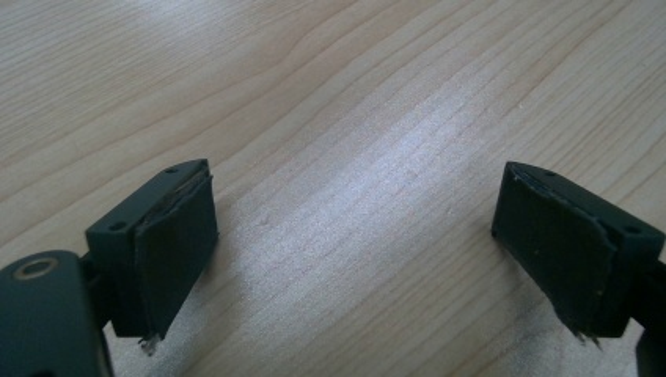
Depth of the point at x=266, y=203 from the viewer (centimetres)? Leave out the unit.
10.5
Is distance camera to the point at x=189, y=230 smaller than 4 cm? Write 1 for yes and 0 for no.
0
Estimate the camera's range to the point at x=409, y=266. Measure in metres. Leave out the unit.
0.099
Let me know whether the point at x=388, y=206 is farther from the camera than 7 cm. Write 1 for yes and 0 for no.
1
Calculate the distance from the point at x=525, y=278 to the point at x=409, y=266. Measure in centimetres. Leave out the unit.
3.4
